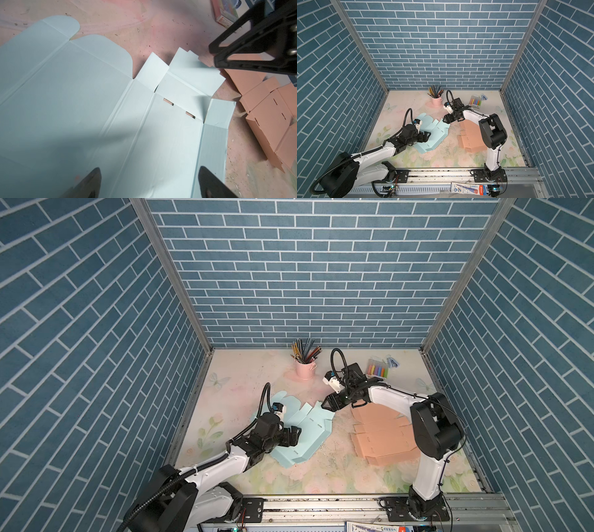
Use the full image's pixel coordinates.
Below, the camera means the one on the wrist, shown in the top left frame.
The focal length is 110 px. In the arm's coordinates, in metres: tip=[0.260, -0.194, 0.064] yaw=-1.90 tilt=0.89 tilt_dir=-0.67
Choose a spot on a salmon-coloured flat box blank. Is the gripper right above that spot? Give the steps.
Salmon-coloured flat box blank: pixel (270, 115)
Going straight down, the gripper lands at: (130, 165)
Error right in the picture ≈ 0.379 m
Error up in the picture ≈ 0.099 m
Picture right, in the arm's axes = (cos(yaw), sin(yaw)) = (cos(-1.90), sin(-1.90)) = (-0.323, -0.946)
Picture up, in the arm's axes = (-sin(yaw), cos(yaw)) = (0.946, -0.323)
Move = error right * picture right + error up * picture up = 0.379 * (-0.323, -0.946) + 0.099 * (0.946, -0.323) = (-0.029, -0.391) m
Target = tip + move = (0.260, -0.194) + (-0.029, -0.391) = (0.231, -0.585) m
Length of the move = sqrt((-0.029)^2 + (-0.391)^2) = 0.392 m
Lined up (within 0.02 m)? 0.392 >= 0.02, so no
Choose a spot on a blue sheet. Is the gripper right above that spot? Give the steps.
Blue sheet: pixel (96, 102)
Going straight down, the gripper lands at: (130, 165)
Error right in the picture ≈ -0.050 m
Error up in the picture ≈ 0.075 m
Picture right, in the arm's axes = (cos(yaw), sin(yaw)) = (cos(-1.90), sin(-1.90)) = (-0.323, -0.946)
Picture up, in the arm's axes = (-sin(yaw), cos(yaw)) = (0.946, -0.323)
Move = error right * picture right + error up * picture up = -0.050 * (-0.323, -0.946) + 0.075 * (0.946, -0.323) = (0.087, 0.023) m
Target = tip + move = (0.260, -0.194) + (0.087, 0.023) = (0.347, -0.171) m
Length of the move = sqrt(0.087^2 + 0.023^2) = 0.090 m
Lined up (within 0.02 m)? 0.090 >= 0.02, so no
